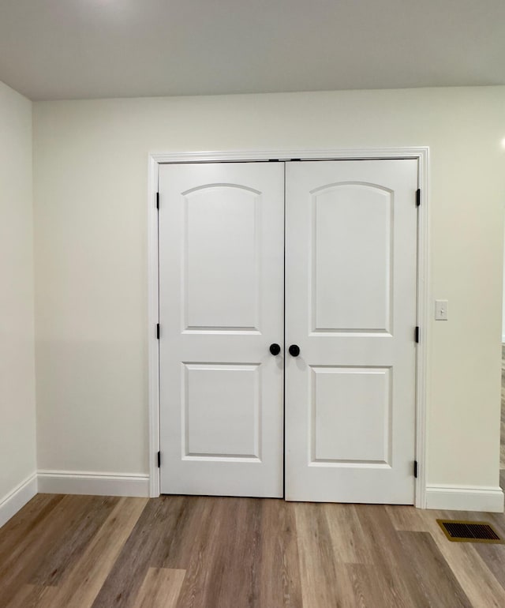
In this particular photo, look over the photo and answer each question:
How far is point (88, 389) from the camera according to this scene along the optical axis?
7.52 feet

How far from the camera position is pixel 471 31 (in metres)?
1.61

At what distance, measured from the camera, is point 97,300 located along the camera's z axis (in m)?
2.26

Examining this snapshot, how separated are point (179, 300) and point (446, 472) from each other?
1.96 meters

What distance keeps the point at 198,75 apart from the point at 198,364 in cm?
168

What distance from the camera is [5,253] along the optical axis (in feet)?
6.82

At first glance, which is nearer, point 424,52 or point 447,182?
point 424,52

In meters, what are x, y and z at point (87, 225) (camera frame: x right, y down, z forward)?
(-1.06, -0.50, 2.25)

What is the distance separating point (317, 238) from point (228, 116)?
36.7 inches

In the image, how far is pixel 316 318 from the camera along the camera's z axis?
7.16 ft

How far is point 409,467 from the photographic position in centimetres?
217

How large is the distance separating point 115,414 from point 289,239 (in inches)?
62.3

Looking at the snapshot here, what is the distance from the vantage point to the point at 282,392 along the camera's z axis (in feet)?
7.26

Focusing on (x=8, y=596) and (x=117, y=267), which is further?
(x=117, y=267)

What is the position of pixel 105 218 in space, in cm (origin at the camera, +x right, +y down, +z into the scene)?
(-94, -55, 224)

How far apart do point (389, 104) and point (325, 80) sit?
423 mm

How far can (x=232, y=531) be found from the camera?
1.94 meters

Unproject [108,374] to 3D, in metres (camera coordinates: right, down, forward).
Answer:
(-0.93, 0.46, 2.28)

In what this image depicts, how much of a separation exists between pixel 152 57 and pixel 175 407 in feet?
6.50

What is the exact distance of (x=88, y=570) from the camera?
1.69m

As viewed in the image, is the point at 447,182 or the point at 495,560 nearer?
the point at 495,560
